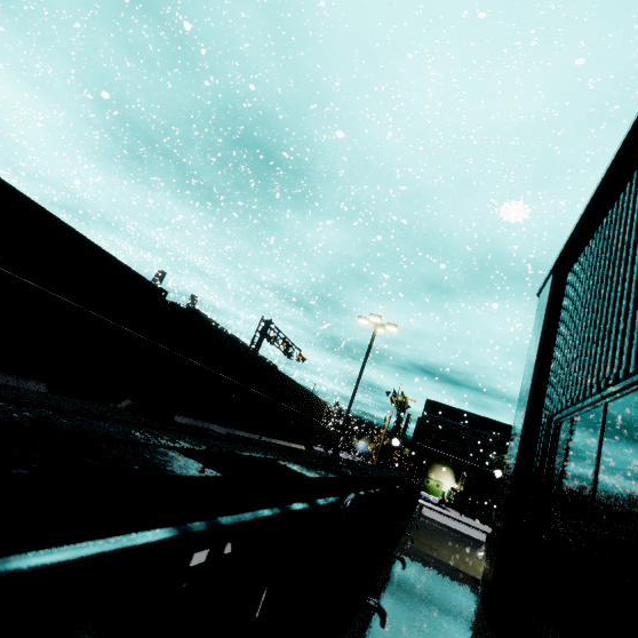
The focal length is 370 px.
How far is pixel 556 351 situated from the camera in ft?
18.8

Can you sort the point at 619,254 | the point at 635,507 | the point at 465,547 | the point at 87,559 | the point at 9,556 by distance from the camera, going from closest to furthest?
the point at 9,556
the point at 87,559
the point at 635,507
the point at 619,254
the point at 465,547

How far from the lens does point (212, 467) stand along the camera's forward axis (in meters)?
1.98

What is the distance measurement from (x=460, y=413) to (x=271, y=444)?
6821cm

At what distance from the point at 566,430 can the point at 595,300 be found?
1654mm

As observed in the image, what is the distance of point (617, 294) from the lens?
378 cm

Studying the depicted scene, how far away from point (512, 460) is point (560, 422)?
1.07 m

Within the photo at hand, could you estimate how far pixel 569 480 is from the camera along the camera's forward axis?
421 centimetres

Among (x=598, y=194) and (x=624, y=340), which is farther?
(x=598, y=194)

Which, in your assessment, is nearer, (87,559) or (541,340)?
(87,559)

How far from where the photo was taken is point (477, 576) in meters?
6.02

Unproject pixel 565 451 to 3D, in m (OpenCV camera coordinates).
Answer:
(2.97, 1.59, 4.61)

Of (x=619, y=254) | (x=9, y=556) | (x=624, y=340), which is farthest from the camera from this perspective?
(x=619, y=254)

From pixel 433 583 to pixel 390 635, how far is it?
7.23 ft

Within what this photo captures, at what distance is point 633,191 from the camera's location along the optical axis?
407cm

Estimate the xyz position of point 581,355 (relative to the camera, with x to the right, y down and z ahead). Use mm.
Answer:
(3072, 419, 4459)

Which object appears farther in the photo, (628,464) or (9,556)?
(628,464)

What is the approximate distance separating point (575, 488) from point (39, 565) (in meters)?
4.94

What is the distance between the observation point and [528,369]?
248 inches

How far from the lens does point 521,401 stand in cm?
619

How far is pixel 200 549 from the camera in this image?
1.69 feet

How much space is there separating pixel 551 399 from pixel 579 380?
1.11m

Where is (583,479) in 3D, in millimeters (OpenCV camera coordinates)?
(2645, 1610, 3835)
